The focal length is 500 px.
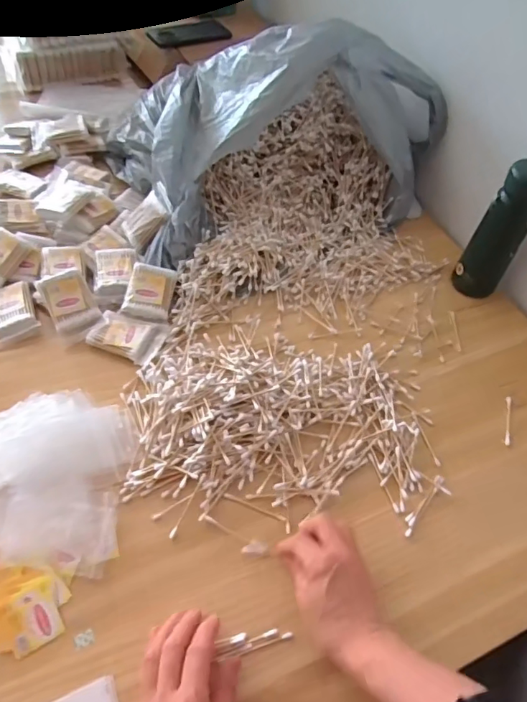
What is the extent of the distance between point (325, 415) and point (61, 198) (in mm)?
483

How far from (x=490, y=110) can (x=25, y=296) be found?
644mm

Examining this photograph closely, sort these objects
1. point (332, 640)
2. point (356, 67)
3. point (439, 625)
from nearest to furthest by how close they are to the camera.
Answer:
1. point (332, 640)
2. point (439, 625)
3. point (356, 67)

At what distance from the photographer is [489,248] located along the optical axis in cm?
63.0

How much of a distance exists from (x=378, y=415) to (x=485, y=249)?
26.0 centimetres

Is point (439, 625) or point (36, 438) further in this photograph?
point (36, 438)

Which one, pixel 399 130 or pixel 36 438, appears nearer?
pixel 36 438

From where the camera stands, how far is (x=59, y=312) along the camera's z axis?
23.45 inches

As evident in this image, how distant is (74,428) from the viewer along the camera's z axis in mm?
515

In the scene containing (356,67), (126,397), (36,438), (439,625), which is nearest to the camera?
(439,625)

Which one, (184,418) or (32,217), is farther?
(32,217)

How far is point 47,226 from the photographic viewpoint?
0.692 m

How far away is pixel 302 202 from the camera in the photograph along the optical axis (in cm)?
75.6

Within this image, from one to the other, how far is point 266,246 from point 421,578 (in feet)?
1.434

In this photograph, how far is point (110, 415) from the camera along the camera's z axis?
1.775 feet

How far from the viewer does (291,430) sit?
53.7cm

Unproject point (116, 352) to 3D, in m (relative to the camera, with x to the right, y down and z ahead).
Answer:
(-0.176, 0.002, 0.600)

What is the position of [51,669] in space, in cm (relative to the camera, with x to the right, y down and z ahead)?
(-18.3, 27.4, 43.0)

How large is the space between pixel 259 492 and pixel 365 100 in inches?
21.37

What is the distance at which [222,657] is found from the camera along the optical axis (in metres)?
0.426

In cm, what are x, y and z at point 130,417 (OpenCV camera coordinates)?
(-14.7, 7.3, 55.0)

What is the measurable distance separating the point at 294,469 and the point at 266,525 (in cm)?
6.3

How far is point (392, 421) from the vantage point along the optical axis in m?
0.547
